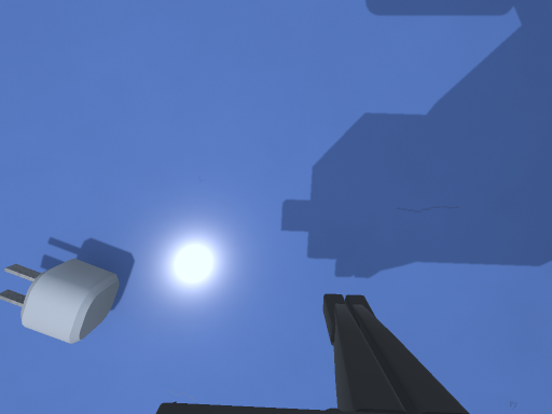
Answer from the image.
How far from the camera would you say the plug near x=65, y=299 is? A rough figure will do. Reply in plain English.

Measured from the camera, the plug near x=65, y=299 is 14 centimetres away.

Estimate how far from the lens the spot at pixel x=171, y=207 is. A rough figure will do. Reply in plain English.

From the lens, the spot at pixel x=171, y=207 is about 17 centimetres away.

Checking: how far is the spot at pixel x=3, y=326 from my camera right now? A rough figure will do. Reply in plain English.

The depth of the spot at pixel x=3, y=326 is 18 centimetres.

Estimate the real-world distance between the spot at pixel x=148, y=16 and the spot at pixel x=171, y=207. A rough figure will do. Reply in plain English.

The distance separating the spot at pixel x=148, y=16 and the spot at pixel x=171, y=207 is roughly 9 centimetres.

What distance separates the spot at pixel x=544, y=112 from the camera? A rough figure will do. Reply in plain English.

As far as I can tell, the spot at pixel x=544, y=112 is 17 centimetres from the camera.

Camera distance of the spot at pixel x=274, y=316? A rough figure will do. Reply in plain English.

The z-distance from the camera to the spot at pixel x=274, y=316 is 18 centimetres.

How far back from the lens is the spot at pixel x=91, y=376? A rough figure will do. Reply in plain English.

The spot at pixel x=91, y=376 lies at roughly 18 centimetres from the camera.

